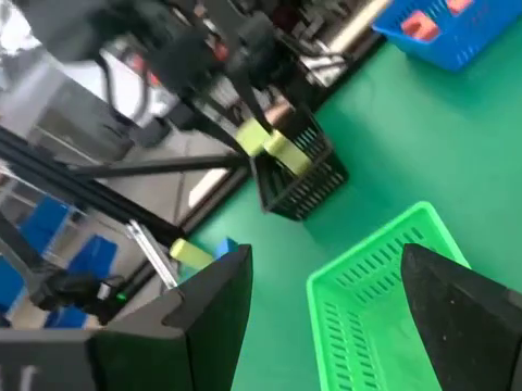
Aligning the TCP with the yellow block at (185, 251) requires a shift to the left.
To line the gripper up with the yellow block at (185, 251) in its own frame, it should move 16.4 cm to the left and 19.3 cm down.
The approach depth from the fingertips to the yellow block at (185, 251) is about 34.6 cm.
